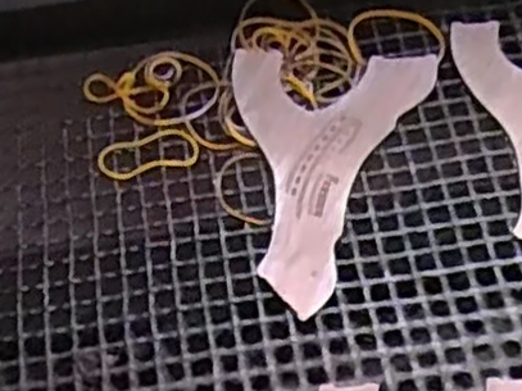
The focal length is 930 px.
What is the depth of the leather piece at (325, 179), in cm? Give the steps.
Edge pixels: (279, 52), (279, 296)
Physical span ~ 17.2 cm
Span in pixels = 296 - 52 = 244 px
Distance = focal length * physical span / span in pixels = 930 * 17.2 / 244 = 65.6 cm
